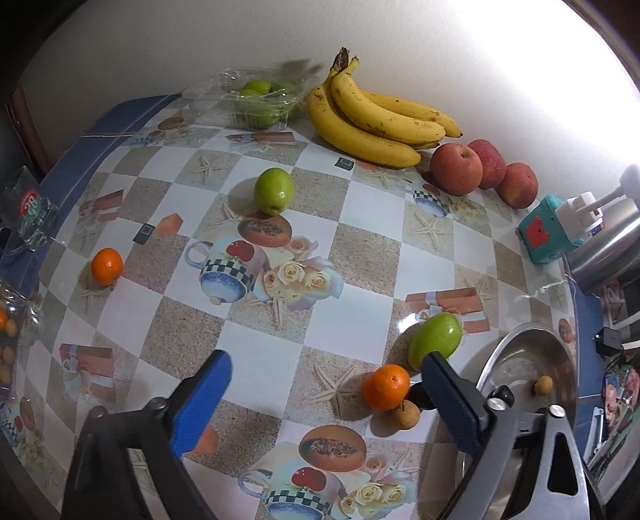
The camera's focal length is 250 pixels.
How far back from the point at <146, 413> is the point at <366, 381> along the optical axis?
Options: 62 mm | 34 mm | 111 mm
-> 111 mm
What depth does the camera see the point at <414, 85> at?
Options: 436 mm | 277 mm | 687 mm
-> 277 mm
Find the depth of the point at <495, 144>.
Options: 211 mm | 145 mm | 443 mm | 305 mm
-> 305 mm
does the point at <325, 203> sit closer to the lens than the point at <290, 81> does
Options: Yes | No
-> Yes
Depth estimate for the point at <427, 209>, please.
Options: 832 mm | 265 mm | 569 mm | 388 mm
-> 265 mm
